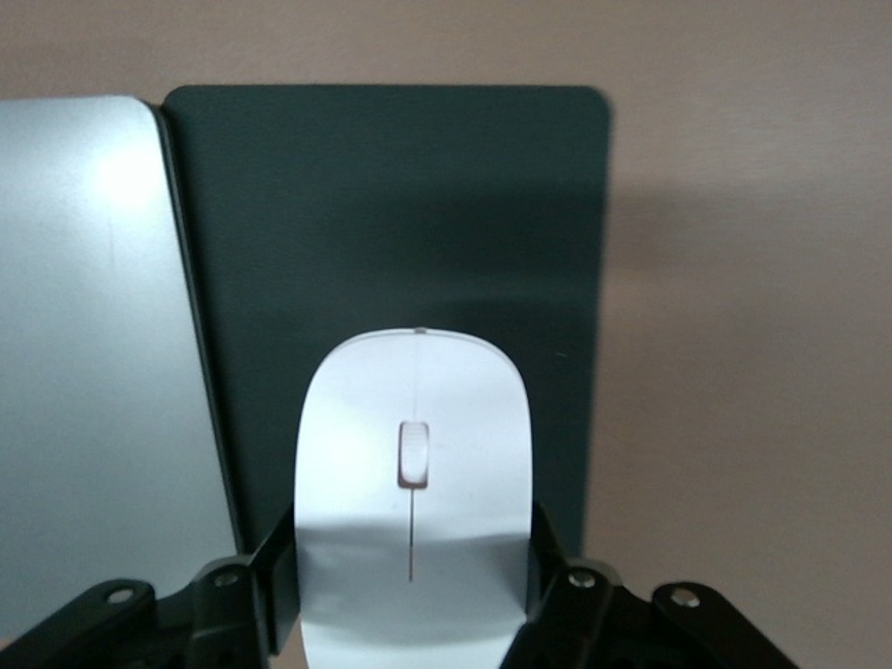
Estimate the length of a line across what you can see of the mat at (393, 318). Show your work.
Physical span: about 15.5 cm
Edge pixels: (202, 317), (596, 320)
Span in the image = sqrt((596 - 202)^2 + (320 - 317)^2) = 394 px
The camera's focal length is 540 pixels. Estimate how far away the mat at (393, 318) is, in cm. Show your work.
Distance = focal length * physical span / span in the image = 540 * 15.5 / 394 = 21.2 cm
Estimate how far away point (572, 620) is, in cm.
9.6
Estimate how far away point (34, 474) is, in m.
0.212
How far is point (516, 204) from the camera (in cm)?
20.4
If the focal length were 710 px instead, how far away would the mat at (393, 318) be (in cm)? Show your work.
Distance = focal length * physical span / span in the image = 710 * 15.5 / 394 = 27.9 cm
